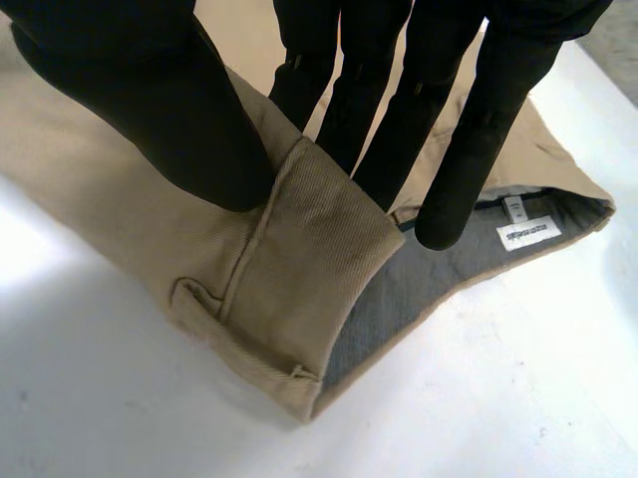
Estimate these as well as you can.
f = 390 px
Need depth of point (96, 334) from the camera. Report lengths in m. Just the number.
0.132
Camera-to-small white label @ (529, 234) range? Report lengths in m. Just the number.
0.263
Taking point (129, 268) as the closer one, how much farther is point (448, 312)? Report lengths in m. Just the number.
0.064
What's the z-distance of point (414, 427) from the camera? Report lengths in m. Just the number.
0.167
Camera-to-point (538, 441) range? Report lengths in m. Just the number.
0.194
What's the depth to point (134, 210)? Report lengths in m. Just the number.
0.141
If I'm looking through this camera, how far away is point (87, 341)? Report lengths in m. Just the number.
0.130
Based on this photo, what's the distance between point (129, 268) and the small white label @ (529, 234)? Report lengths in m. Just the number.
0.244
